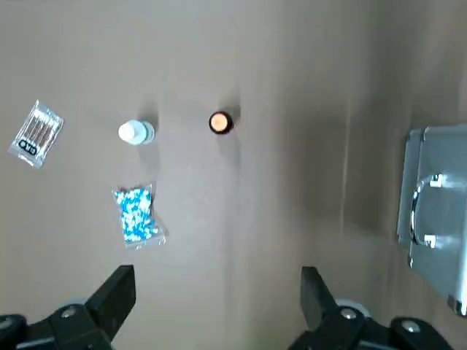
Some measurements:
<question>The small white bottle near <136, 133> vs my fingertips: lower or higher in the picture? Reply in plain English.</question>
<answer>The small white bottle near <136, 133> is higher in the picture.</answer>
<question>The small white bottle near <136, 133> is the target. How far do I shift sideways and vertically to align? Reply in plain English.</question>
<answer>18.1 cm left and 8.9 cm up.</answer>
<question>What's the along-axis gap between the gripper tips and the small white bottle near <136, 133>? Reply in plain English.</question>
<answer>Approximately 38.2 cm.</answer>
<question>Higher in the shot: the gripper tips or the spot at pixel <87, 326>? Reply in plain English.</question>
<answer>The gripper tips are higher in the shot.</answer>
